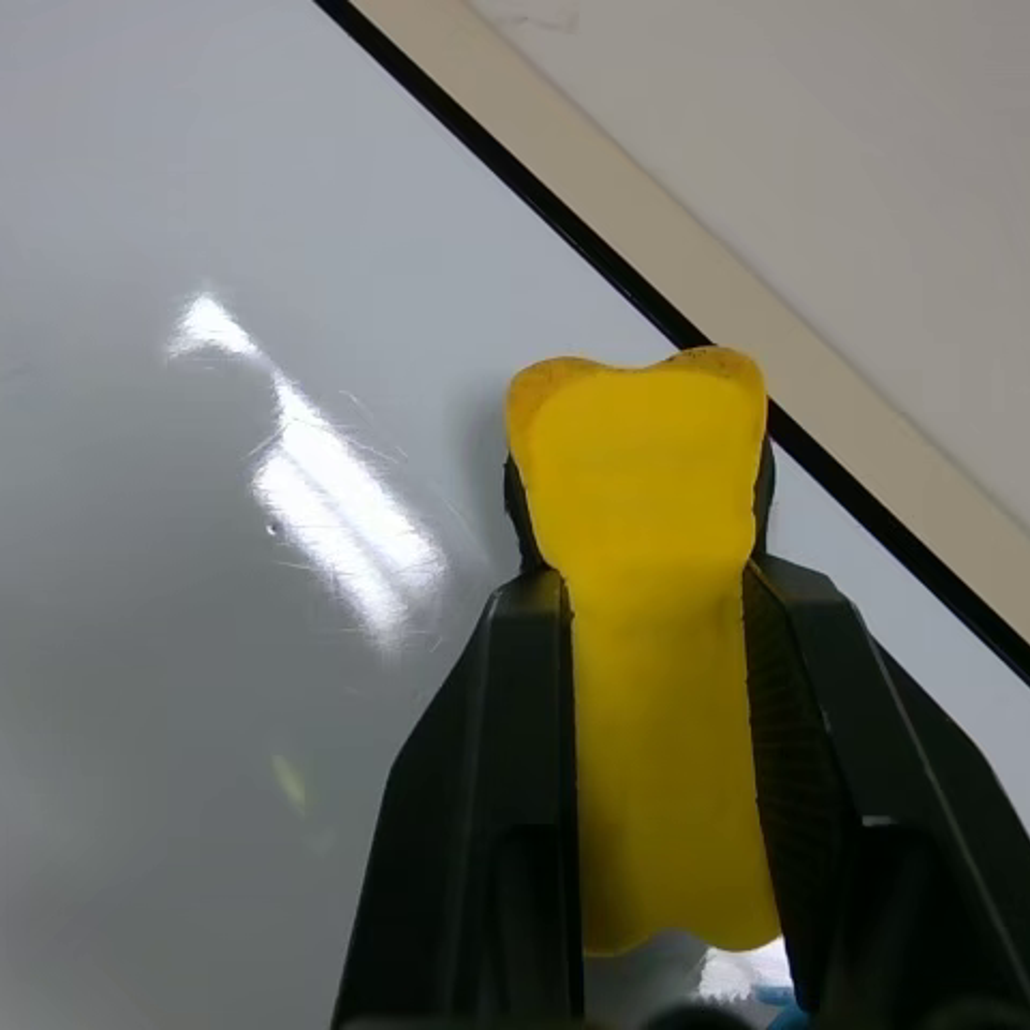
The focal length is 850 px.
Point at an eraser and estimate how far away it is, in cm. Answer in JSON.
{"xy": [638, 451], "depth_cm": 10.0}
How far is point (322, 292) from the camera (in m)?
0.126
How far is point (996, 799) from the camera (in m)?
0.066
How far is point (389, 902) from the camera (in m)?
0.060
